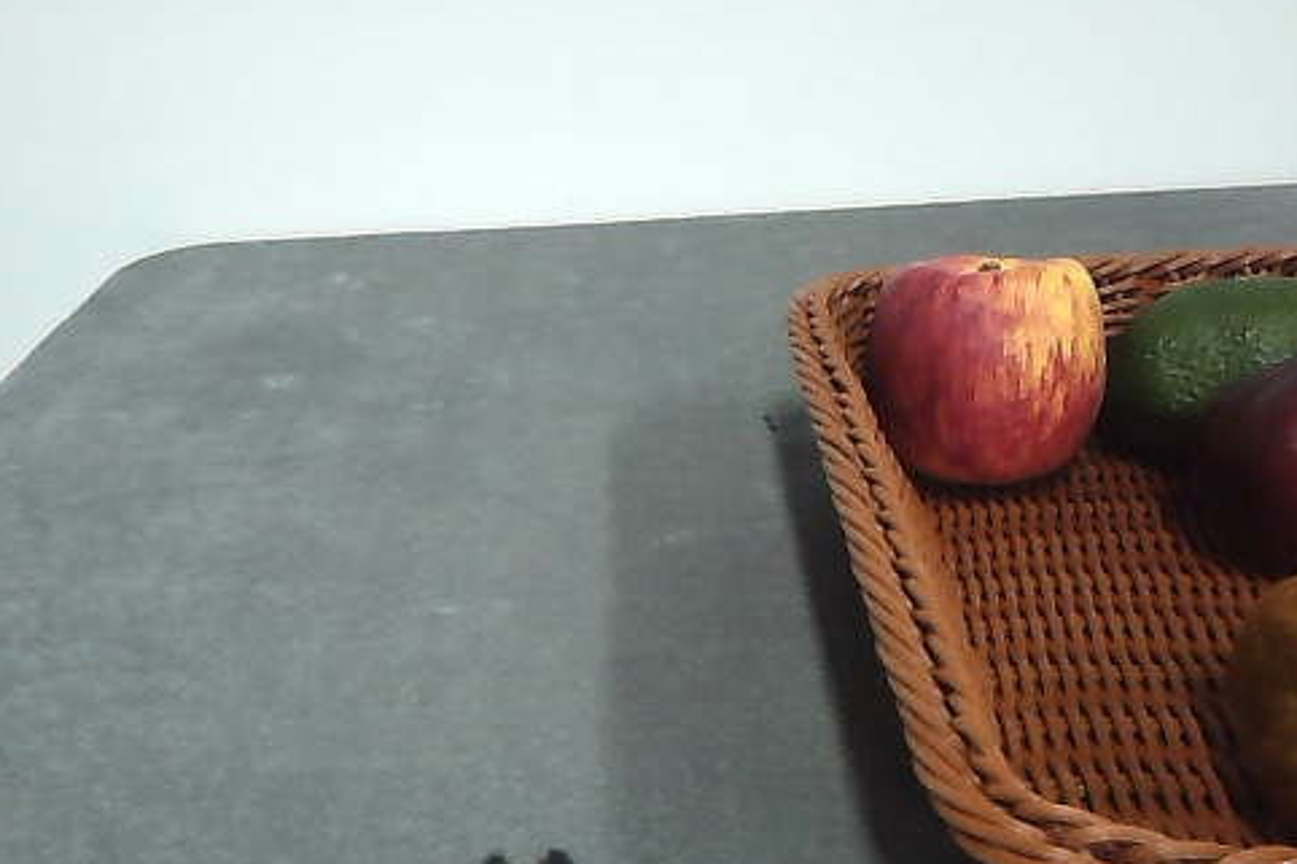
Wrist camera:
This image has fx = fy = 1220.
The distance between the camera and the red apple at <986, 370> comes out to 358 mm.
